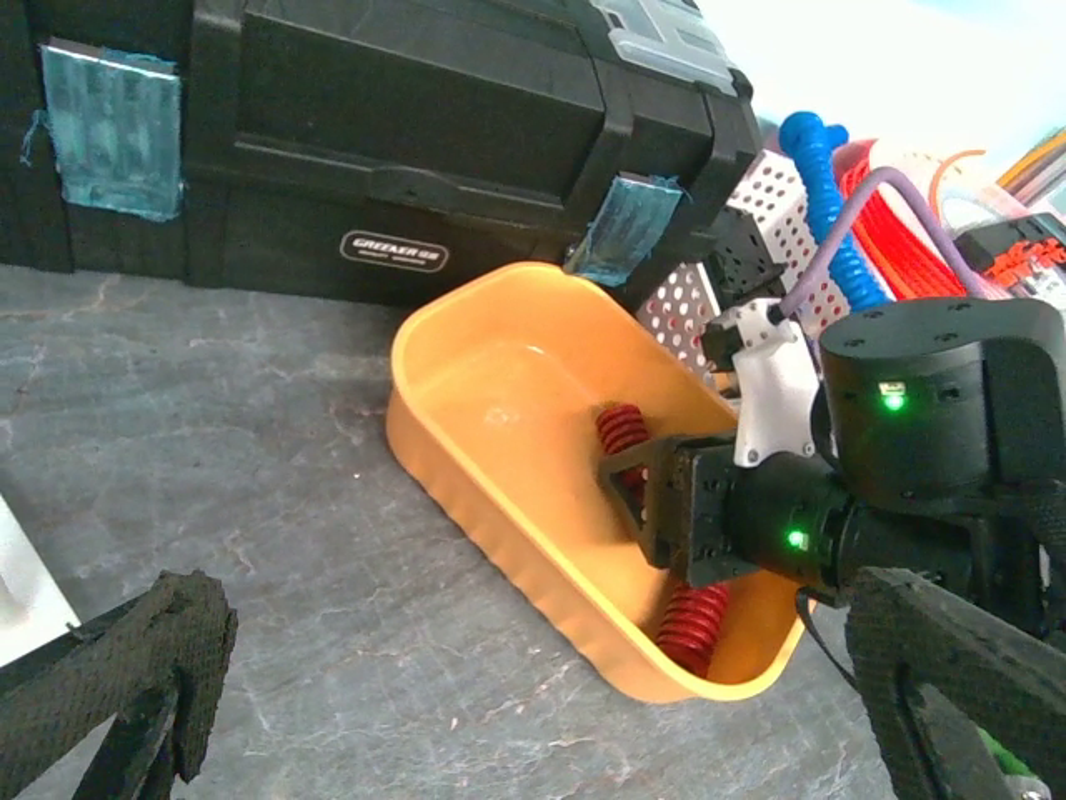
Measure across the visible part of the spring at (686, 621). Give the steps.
Physical size ≈ 2.9 cm
Endpoints: (665, 615), (721, 633)
Size in the image = √((721 - 665)² + (633 - 615)²) = 59 px
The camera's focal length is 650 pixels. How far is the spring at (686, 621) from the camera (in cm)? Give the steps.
Depth = focal length × physical size / size in the image = 650 × 2.9 / 59 = 31.9 cm
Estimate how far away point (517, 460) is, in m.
0.38
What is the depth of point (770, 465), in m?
0.29
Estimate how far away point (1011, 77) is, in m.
0.63
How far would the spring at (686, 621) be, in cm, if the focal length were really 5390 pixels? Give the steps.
Depth = focal length × physical size / size in the image = 5390 × 2.9 / 59 = 264.9 cm
